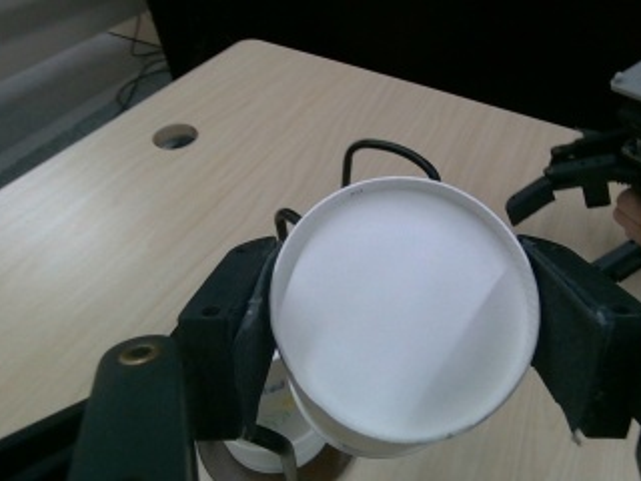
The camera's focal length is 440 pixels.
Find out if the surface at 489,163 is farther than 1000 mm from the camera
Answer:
no
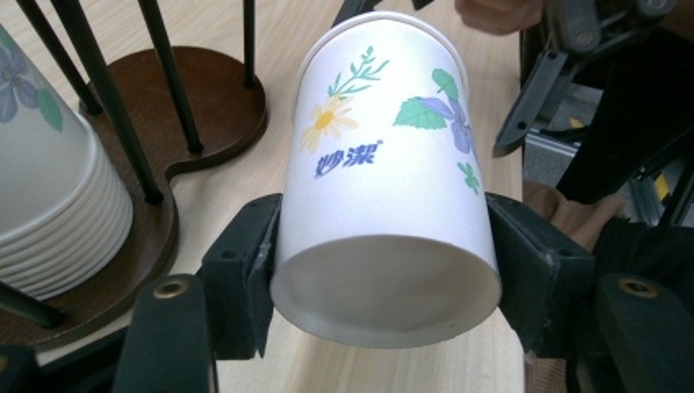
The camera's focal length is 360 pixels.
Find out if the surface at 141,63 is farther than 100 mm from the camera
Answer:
yes
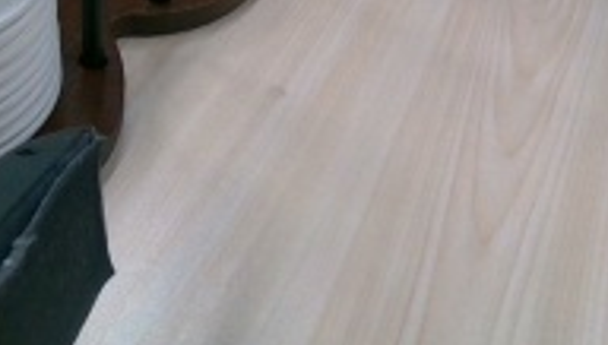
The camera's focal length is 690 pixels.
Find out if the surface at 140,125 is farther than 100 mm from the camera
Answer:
yes
